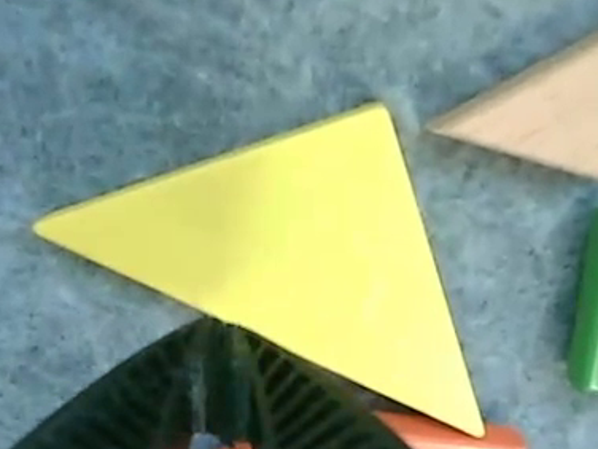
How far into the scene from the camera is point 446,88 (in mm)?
134

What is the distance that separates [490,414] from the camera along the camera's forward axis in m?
0.152

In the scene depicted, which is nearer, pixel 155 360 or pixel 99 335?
pixel 155 360

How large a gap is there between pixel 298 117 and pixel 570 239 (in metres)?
0.059

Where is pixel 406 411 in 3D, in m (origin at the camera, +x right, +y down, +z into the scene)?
(0.022, 0.038, 0.147)

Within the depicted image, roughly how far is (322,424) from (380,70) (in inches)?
2.58

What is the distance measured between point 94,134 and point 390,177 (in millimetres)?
56

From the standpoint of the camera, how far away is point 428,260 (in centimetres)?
13.3

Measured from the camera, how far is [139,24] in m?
0.129

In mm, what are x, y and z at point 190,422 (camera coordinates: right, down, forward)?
(-17, 31, 112)

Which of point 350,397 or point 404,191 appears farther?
point 404,191

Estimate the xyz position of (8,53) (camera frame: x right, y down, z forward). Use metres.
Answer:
(-0.053, -0.031, 0.129)

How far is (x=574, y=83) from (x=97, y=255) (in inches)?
3.54

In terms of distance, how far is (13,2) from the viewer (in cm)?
12.7

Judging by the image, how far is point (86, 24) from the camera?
0.422 ft

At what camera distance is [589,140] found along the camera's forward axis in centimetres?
12.9

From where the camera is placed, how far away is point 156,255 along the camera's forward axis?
131mm

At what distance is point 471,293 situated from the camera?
5.71 inches

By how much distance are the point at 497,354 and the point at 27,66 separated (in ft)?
0.353

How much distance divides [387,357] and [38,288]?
70 mm

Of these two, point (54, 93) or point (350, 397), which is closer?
point (350, 397)
